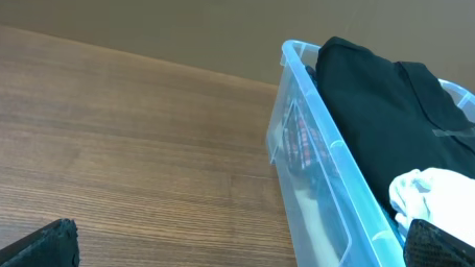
[request] How much lateral travel brings the tool tip in line with the black garment seen at (406, 129) in meters?
[reply] 0.161 m right
[request] how far the container seen at (349, 251) from gripper fingers
Measure in meters.
[reply] 0.142 m
[request] How far ahead of the fingertips is the black garment seen at (406, 129), measured along the gripper's pointing direction in meters?
[reply] 0.224 m
